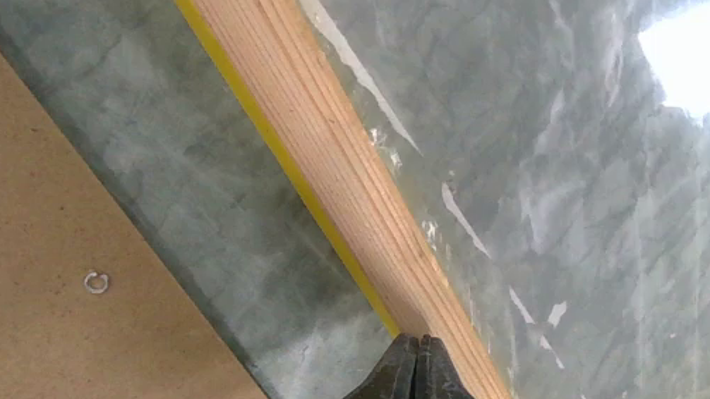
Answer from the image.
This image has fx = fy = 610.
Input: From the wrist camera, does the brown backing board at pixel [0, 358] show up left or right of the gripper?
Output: Left.
